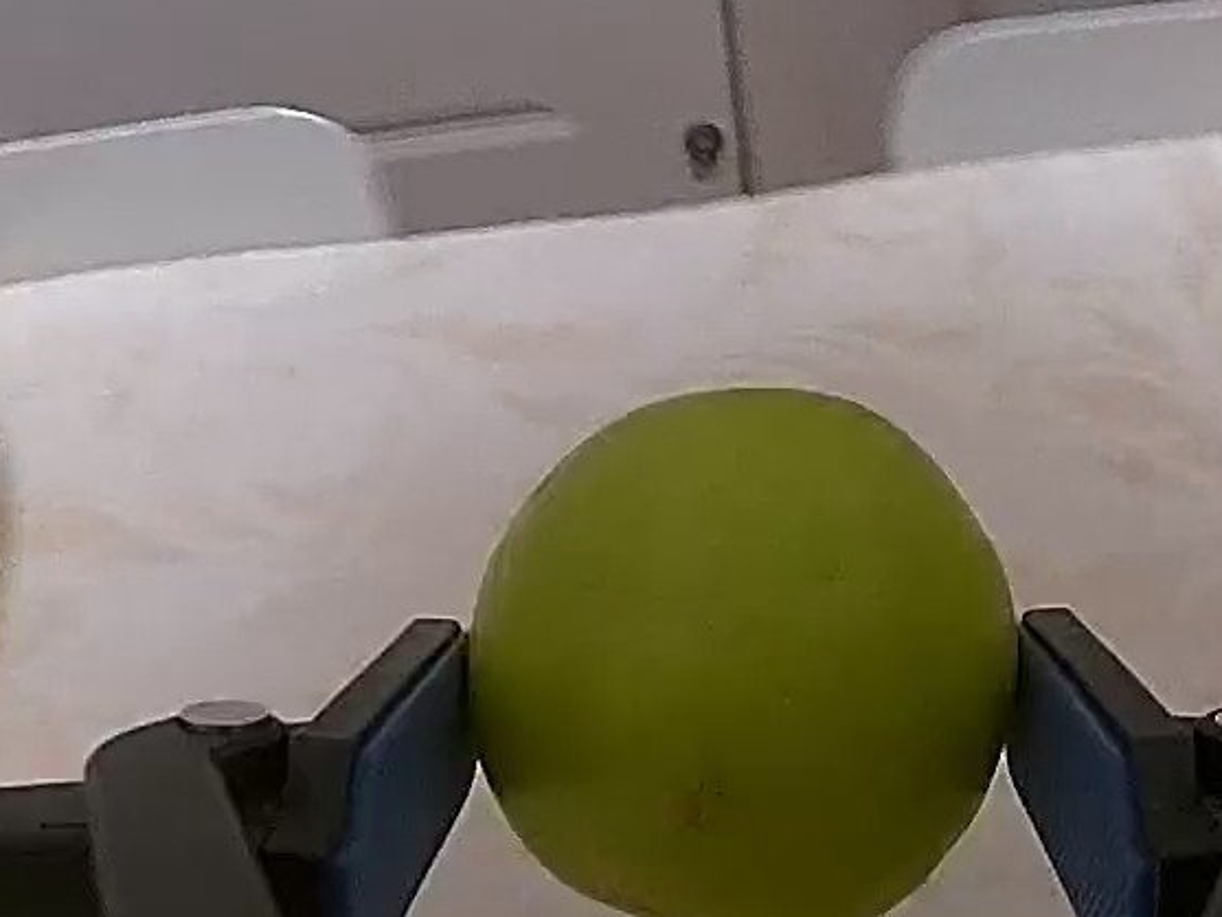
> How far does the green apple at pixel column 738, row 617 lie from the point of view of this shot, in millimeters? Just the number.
126
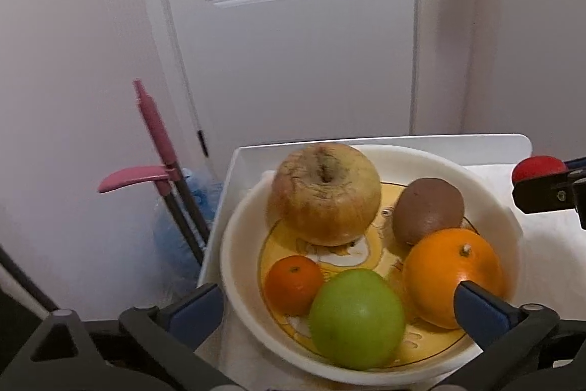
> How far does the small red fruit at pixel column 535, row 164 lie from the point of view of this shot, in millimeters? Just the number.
189
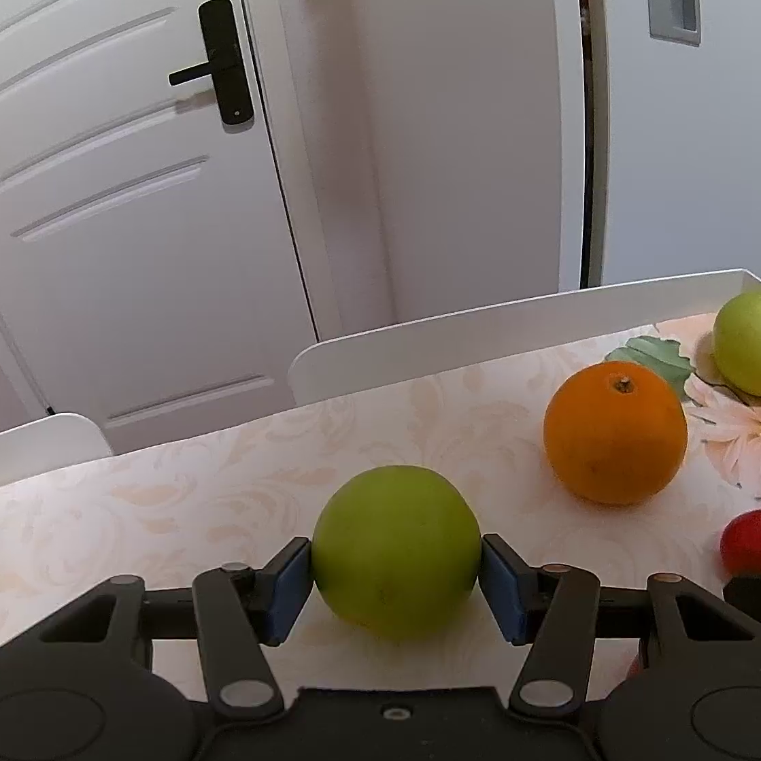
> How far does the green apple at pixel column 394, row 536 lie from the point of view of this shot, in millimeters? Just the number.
126
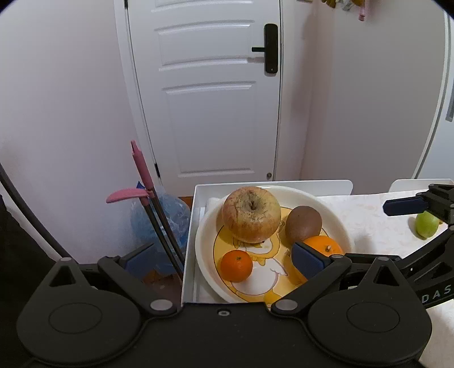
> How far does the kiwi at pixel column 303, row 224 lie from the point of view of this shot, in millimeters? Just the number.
253
